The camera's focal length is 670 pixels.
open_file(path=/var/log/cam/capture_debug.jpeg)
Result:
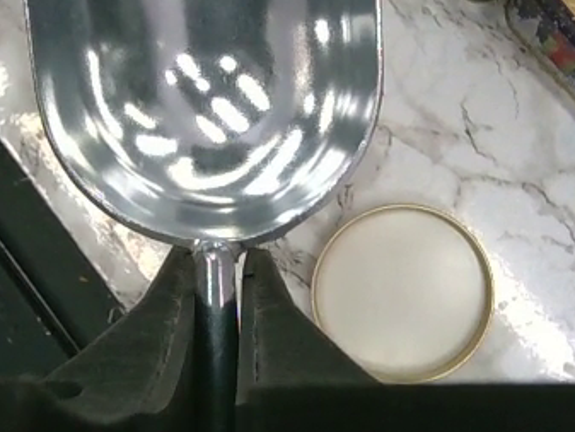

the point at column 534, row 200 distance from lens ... 33 cm
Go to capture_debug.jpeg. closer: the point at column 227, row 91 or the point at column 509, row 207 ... The point at column 227, row 91
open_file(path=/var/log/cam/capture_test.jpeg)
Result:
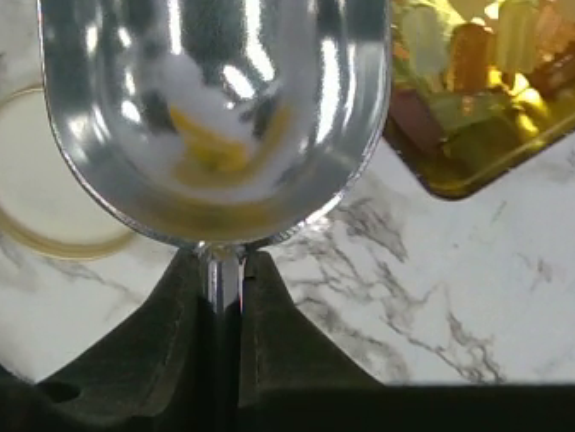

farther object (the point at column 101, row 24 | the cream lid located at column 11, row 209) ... The cream lid located at column 11, row 209
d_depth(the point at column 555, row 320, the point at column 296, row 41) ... 23 cm
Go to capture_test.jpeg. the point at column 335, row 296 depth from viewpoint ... 33 cm
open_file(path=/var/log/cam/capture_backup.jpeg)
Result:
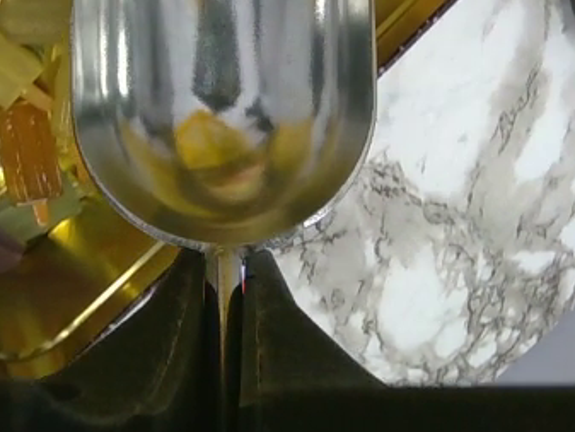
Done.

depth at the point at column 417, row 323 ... 36 cm
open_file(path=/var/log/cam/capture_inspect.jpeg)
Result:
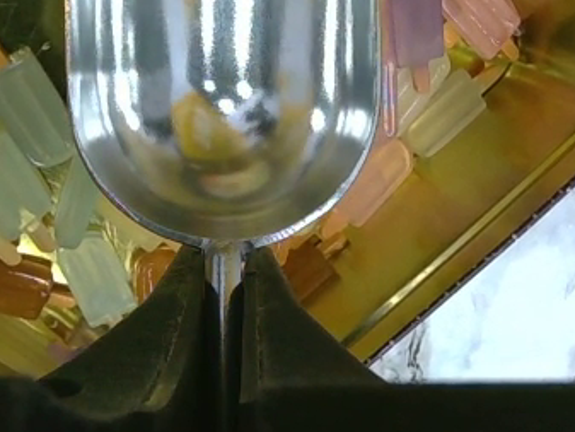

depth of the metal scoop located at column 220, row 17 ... 12 cm
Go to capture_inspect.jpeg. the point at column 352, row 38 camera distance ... 12 cm
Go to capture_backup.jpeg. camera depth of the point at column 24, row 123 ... 17 cm
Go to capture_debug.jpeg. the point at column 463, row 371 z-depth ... 33 cm
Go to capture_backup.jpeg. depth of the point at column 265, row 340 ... 9 cm
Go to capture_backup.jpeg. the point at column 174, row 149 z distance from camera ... 12 cm
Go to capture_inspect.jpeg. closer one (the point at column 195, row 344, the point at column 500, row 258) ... The point at column 195, row 344
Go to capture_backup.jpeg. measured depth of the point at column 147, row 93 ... 12 cm
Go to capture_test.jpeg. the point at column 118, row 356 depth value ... 9 cm
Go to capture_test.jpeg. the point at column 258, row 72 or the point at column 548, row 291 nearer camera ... The point at column 258, row 72
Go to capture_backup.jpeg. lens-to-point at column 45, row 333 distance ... 17 cm
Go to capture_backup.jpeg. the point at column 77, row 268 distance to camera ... 18 cm
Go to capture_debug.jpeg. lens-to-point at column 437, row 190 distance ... 33 cm
